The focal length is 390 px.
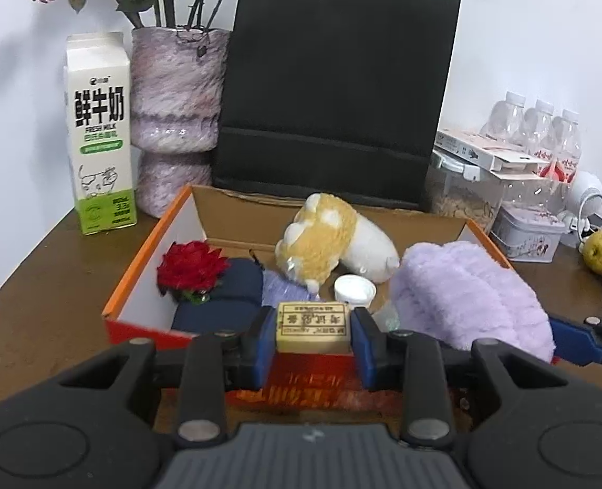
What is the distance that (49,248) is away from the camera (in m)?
0.392

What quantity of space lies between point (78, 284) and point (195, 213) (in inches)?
5.94

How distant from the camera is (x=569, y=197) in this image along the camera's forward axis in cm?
55.9

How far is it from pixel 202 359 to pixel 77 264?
36.0 centimetres

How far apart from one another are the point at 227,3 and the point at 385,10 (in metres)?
0.224

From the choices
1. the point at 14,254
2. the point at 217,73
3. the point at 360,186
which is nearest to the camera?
the point at 217,73

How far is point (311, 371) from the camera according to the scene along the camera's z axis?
0.765 feet

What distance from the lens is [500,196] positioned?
1.573 ft

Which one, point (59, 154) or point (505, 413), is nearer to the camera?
point (505, 413)

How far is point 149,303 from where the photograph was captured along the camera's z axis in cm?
28.2

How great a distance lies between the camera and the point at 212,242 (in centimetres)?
44.5

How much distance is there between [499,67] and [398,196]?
0.920 ft

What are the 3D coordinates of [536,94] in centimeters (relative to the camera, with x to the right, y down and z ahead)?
(38.3, -23.9, 51.8)

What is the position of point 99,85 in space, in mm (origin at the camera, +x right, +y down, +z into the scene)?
(-218, -166, 355)

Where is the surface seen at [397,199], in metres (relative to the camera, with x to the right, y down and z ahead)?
(0.120, -0.055, 0.475)

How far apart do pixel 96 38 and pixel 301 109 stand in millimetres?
257

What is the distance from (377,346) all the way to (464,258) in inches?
3.73

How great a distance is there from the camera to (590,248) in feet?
1.621

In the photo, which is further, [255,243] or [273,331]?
[255,243]

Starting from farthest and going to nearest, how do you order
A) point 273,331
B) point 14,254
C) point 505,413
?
point 14,254, point 273,331, point 505,413

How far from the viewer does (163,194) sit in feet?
1.533

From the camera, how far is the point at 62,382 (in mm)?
73

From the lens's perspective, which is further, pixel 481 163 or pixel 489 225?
pixel 489 225
